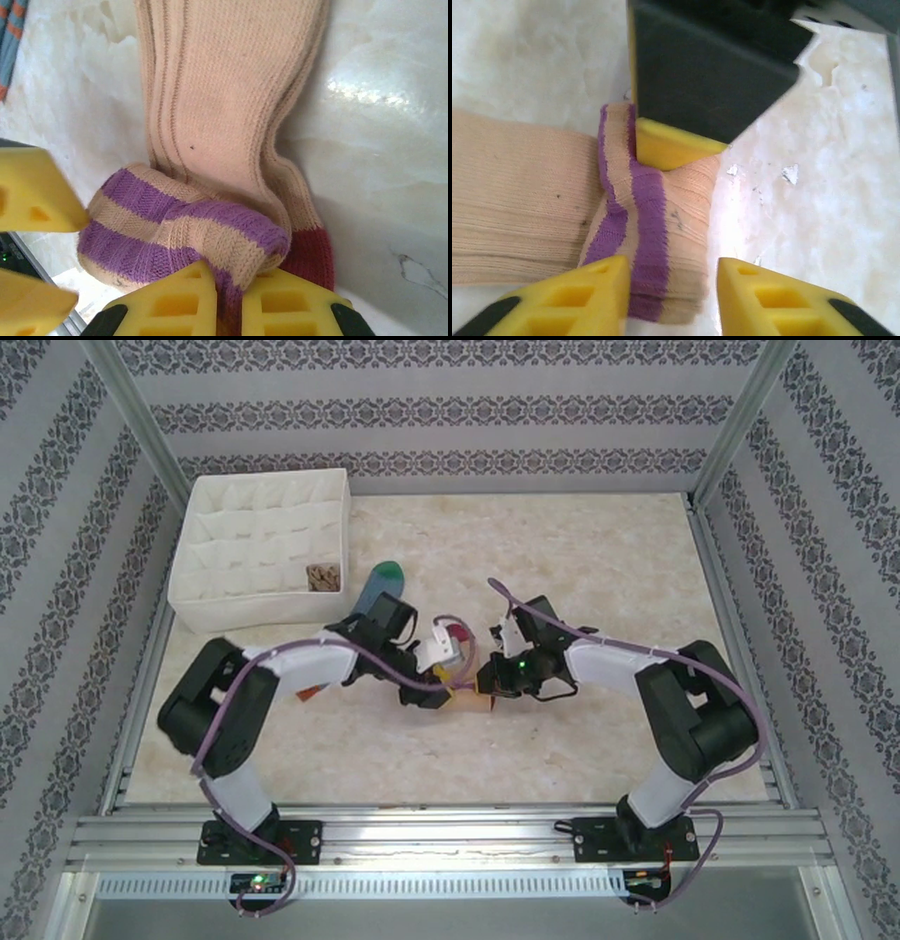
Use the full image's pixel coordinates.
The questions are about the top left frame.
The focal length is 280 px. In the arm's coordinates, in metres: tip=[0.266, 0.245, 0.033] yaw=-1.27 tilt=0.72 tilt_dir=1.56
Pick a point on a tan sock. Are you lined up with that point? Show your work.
Tan sock: at (231, 105)
Spot straight below the gripper: (264, 246)
Gap right in the picture ≈ -0.004 m
Gap up in the picture ≈ 0.056 m
Picture right, in the arm's axes = (cos(yaw), sin(yaw)) = (cos(-1.27), sin(-1.27)) = (0.296, -0.955)
Picture up, in the arm's axes = (-sin(yaw), cos(yaw)) = (0.955, 0.296)
Move = gap right × picture right + gap up × picture up = -0.004 × (0.296, -0.955) + 0.056 × (0.955, 0.296) = (0.052, 0.020) m
New position = tip + move = (0.266, 0.245) + (0.052, 0.020) = (0.318, 0.265) m
Length of the move = √(0.052² + 0.020²) = 0.056 m
Lined up (within 0.02 m)? 0.056 ≥ 0.02, so no
